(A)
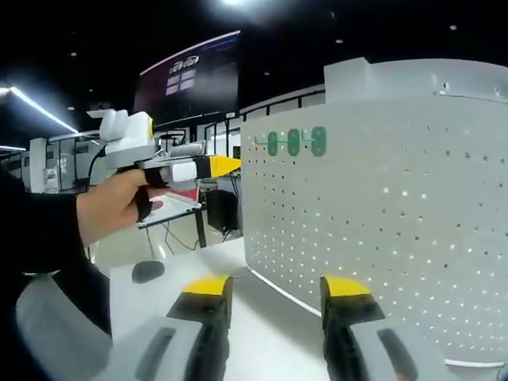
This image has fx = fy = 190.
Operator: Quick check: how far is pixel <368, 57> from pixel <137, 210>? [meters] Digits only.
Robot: 3.105
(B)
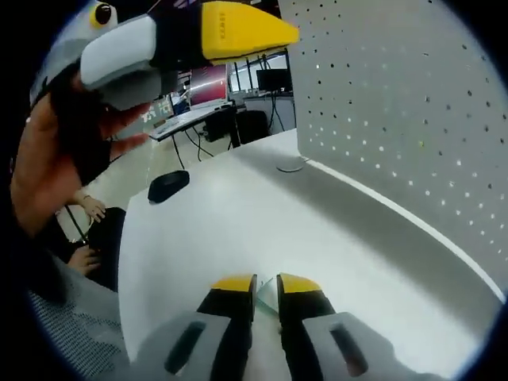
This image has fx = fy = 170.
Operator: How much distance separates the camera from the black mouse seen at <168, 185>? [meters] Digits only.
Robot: 0.293
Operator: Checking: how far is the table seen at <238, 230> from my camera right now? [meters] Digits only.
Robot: 0.204
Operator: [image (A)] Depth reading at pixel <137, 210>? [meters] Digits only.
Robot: 0.224
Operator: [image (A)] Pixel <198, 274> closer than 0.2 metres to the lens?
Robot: Nope
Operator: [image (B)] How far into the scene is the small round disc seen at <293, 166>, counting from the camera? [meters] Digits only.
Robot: 0.307
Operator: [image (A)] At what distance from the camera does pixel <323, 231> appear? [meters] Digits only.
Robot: 0.273
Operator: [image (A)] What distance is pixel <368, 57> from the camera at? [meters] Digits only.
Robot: 1.869
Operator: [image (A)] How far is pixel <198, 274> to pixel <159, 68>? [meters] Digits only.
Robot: 0.850
